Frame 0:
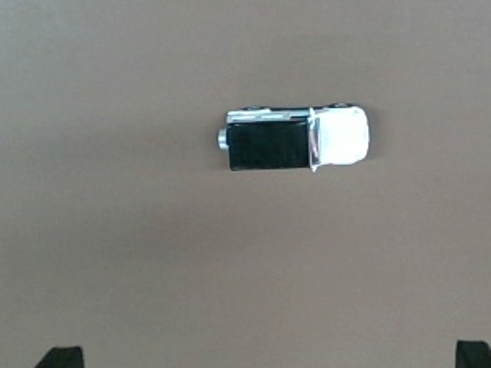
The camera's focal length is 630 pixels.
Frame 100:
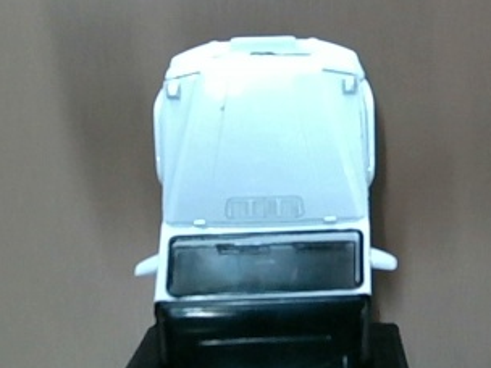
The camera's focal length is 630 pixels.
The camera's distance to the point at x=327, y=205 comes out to 14 cm.
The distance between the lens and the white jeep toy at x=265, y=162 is 14 cm.
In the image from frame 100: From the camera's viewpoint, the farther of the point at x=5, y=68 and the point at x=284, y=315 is the point at x=5, y=68.
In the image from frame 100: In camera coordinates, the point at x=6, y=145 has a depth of 18 cm.
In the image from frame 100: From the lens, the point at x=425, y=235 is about 17 cm away.
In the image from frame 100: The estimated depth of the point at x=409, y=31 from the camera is 16 cm.
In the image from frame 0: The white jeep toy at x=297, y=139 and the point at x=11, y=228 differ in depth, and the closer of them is the white jeep toy at x=297, y=139.
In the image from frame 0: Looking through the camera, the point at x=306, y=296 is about 63 cm away.
